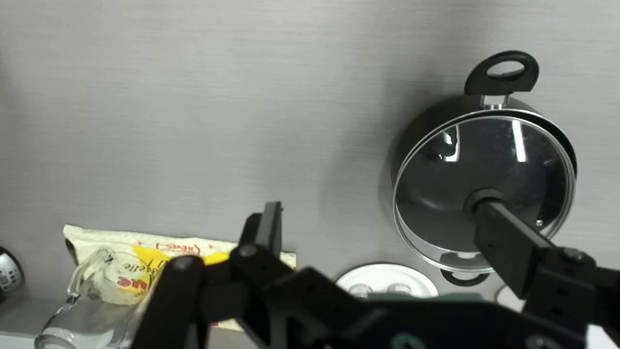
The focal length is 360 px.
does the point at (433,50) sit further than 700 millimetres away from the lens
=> no
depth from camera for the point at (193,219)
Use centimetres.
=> 76.7
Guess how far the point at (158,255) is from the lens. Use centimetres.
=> 83.2
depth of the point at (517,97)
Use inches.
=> 21.9
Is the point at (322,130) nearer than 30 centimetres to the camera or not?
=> no
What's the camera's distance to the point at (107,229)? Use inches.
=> 32.0
